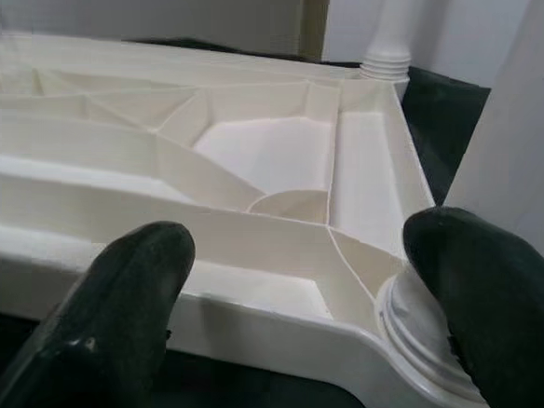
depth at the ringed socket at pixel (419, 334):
9.7 centimetres.
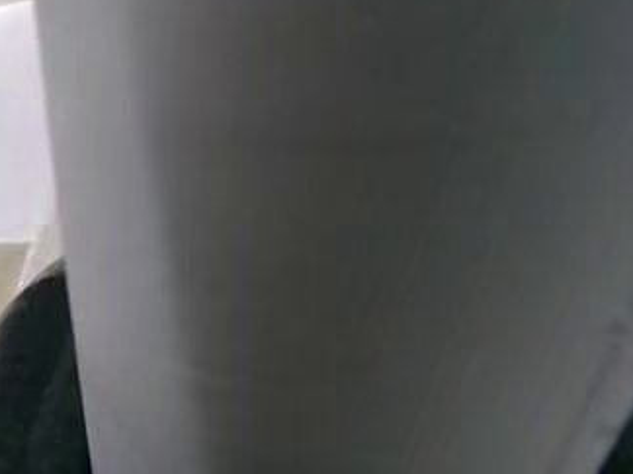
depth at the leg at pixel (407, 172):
5.1 centimetres.
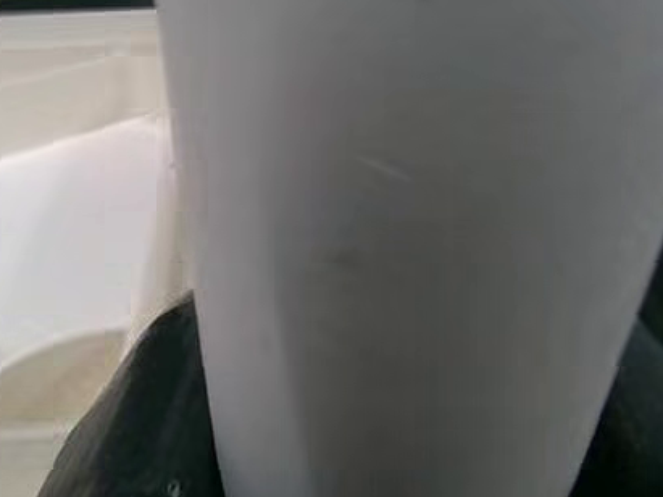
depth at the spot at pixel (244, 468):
5.9 centimetres.
